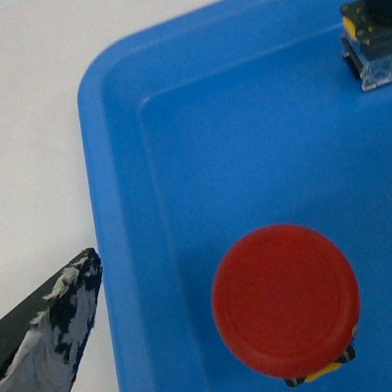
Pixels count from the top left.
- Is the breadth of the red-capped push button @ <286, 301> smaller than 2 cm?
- nope
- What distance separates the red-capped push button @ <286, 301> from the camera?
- Estimated at 99 mm.
